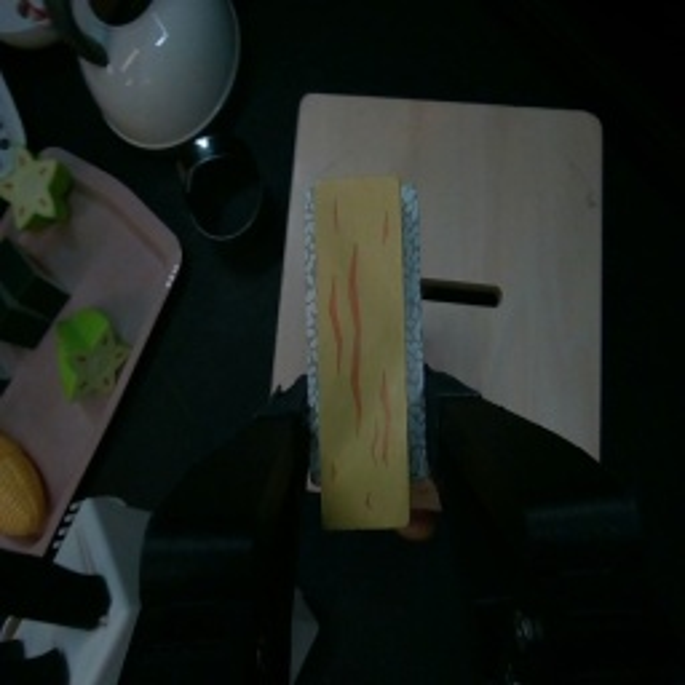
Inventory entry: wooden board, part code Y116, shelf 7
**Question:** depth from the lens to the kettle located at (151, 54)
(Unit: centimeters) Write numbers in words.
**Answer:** thirty-four centimetres

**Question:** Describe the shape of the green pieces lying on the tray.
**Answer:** They are shaped like stars.

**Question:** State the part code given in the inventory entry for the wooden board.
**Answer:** The part code for the wooden board is Y116.

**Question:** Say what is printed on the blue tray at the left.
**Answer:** The tray is pink, not blue.

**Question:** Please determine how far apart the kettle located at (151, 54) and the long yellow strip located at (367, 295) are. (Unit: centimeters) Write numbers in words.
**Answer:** thirty-three centimetres

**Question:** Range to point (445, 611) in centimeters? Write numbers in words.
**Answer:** thirty-one centimetres

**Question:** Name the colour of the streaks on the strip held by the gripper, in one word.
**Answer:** Red

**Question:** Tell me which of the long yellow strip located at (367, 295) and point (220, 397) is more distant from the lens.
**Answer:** point (220, 397)

